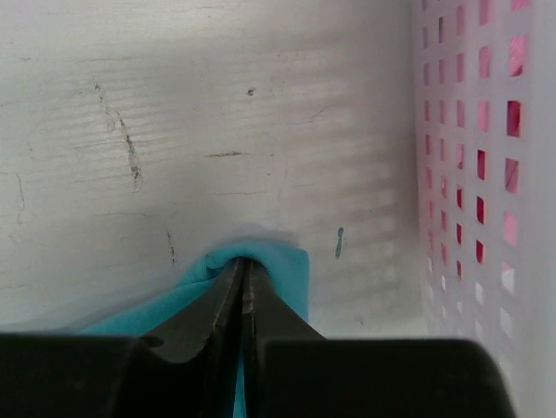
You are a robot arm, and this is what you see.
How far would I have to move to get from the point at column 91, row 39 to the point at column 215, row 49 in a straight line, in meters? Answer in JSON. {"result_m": 0.039}
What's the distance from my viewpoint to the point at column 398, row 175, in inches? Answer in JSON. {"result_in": 6.2}
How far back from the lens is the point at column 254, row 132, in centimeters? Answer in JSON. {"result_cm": 14.2}
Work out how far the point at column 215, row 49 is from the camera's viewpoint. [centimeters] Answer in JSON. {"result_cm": 13.4}
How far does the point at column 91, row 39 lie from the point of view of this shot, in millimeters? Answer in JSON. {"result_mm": 126}
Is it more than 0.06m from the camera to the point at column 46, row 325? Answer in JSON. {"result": true}
